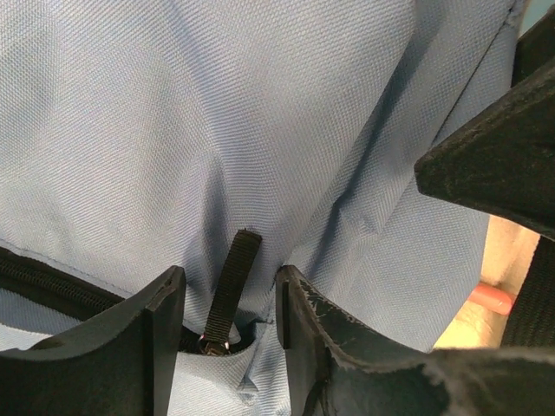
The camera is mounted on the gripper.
How far would I have to move to get from pixel (x=462, y=315) to pixel (x=238, y=167) in a straight line, in cm? 15.8 cm.
distance camera pixel (x=391, y=287)
In cm, please. 16.2 cm.
Could you check if pixel (x=355, y=357) is closer to the camera than 9 cm? Return a boolean. True
Tell me how much more distant pixel (x=462, y=315) is than pixel (x=75, y=313). In cm, please. 5.9 cm.
which is nearer, pixel (x=84, y=261) or pixel (x=238, y=167) Pixel (x=238, y=167).
Compute the depth of pixel (x=514, y=59) in camera coordinates. In cm, please. 13.5 cm.
Between pixel (x=514, y=59) and pixel (x=355, y=357), what's the distance, in cm? 12.6 cm.
